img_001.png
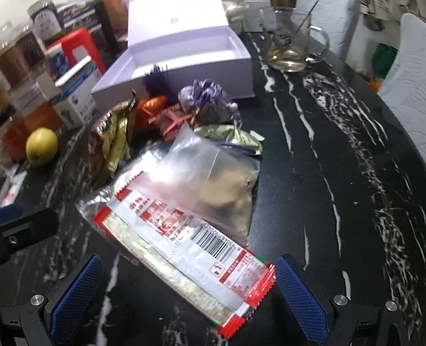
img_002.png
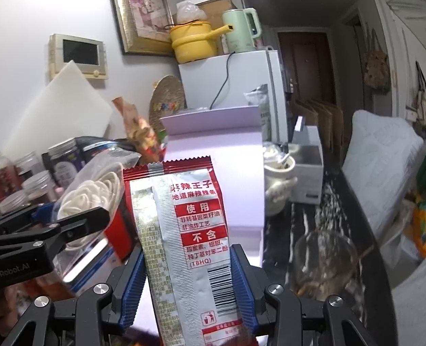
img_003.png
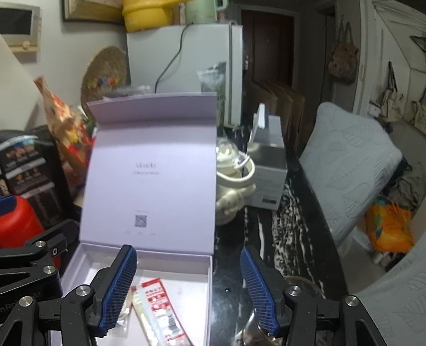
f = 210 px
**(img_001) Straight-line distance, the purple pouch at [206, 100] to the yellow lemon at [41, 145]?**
24.3cm

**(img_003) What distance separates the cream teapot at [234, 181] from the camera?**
33.6cm

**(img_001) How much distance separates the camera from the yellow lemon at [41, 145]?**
22.6cm

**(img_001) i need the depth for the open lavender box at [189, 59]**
39.4cm

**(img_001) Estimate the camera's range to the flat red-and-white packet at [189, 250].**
13.5cm

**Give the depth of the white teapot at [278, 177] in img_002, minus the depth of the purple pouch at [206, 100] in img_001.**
24.1cm

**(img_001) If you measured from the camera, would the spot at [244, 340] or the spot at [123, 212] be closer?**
the spot at [244, 340]

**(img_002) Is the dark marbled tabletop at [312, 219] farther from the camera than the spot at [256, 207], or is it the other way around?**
the dark marbled tabletop at [312, 219]

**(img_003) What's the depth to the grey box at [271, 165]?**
40.9cm

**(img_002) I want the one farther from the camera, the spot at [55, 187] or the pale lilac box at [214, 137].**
the pale lilac box at [214, 137]

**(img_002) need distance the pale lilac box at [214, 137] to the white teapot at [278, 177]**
16.8cm

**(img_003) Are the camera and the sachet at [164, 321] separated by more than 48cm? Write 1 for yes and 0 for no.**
0

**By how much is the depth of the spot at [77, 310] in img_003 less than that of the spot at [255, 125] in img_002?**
40.3cm

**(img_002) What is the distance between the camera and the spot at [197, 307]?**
9.1cm

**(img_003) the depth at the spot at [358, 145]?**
53.1cm

